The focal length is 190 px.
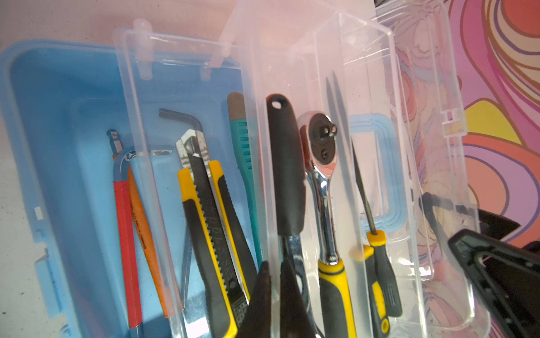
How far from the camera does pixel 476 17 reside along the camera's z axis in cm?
36.4

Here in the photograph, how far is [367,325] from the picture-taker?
0.422 feet

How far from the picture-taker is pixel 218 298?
0.416 ft

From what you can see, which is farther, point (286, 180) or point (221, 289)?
point (221, 289)

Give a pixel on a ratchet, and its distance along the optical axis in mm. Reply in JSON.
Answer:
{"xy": [321, 152], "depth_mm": 109}

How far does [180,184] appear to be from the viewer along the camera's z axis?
0.457 feet

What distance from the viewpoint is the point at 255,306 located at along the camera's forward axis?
6.6 cm

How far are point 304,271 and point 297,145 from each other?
6.7 cm

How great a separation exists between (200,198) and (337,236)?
97 mm

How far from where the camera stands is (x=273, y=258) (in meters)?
0.09

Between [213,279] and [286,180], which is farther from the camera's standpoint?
[213,279]

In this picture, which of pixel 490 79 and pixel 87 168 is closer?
pixel 87 168

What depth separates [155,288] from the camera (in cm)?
16.8

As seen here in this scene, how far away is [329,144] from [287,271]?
6.8cm

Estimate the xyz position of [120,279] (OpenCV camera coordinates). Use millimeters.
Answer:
(-136, 96, 170)

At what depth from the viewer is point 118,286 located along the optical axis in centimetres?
16.9

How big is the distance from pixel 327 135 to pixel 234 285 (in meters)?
0.11

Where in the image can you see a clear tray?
[190, 87]

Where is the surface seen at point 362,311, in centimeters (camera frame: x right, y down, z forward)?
(6.2, 9.2, 12.8)
